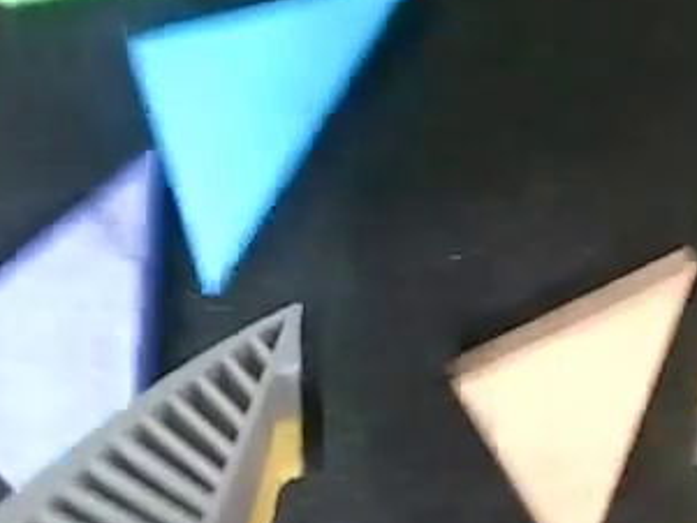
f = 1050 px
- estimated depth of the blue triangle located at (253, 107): 123mm
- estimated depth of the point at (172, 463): 100mm
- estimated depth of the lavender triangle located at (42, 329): 135mm
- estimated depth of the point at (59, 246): 131mm
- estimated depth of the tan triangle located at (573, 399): 140mm
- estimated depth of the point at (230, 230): 129mm
